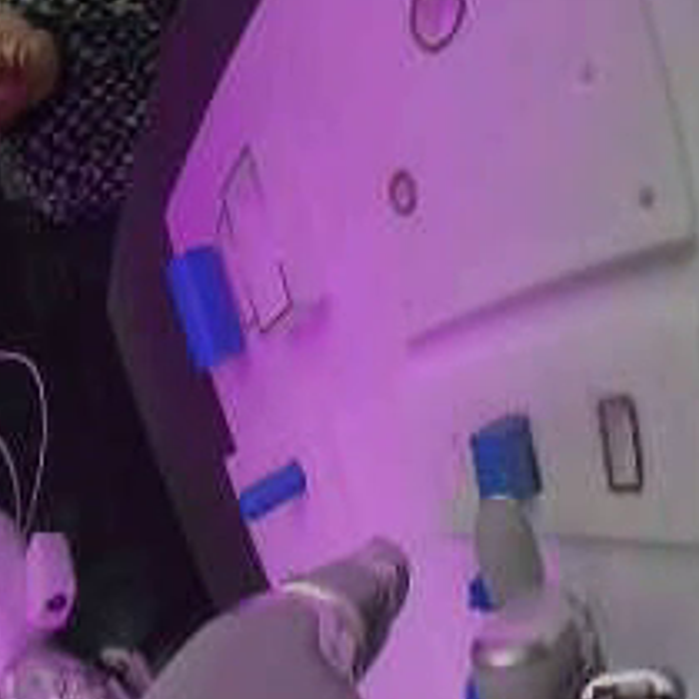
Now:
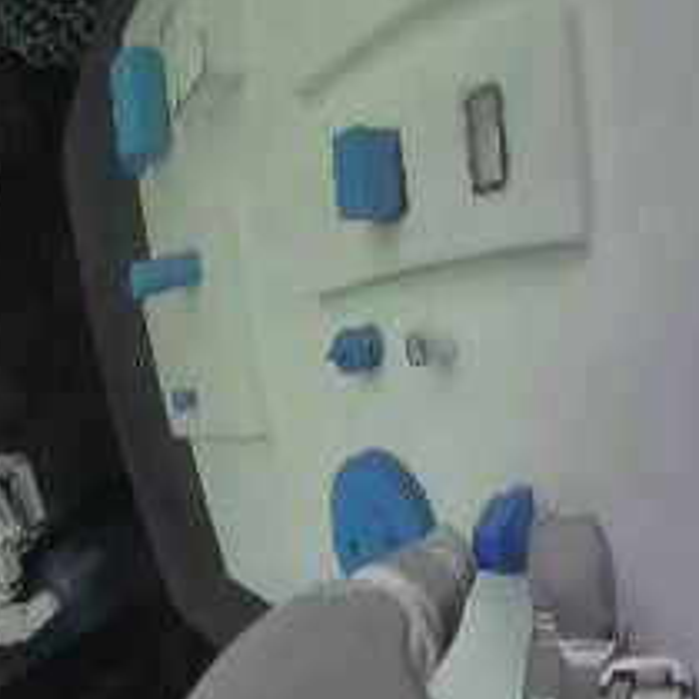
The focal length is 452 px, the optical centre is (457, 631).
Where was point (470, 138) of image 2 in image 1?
[604, 439]
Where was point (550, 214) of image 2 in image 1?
[684, 520]
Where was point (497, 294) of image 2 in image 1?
[631, 569]
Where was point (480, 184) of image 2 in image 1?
[616, 483]
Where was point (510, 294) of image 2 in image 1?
[643, 571]
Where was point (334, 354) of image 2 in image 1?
[475, 606]
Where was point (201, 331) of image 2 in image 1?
[310, 535]
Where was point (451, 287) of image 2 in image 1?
[585, 555]
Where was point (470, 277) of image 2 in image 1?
[604, 551]
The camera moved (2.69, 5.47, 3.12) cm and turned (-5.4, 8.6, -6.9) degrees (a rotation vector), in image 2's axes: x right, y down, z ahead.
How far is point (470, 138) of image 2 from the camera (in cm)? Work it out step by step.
Match in image 1: (604, 439)
Lens distortion: too large to triangulate
Depth ≈ 9.5 cm
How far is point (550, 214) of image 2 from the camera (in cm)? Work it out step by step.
Match in image 1: (684, 520)
Lens distortion: too large to triangulate
Depth ≈ 9.4 cm
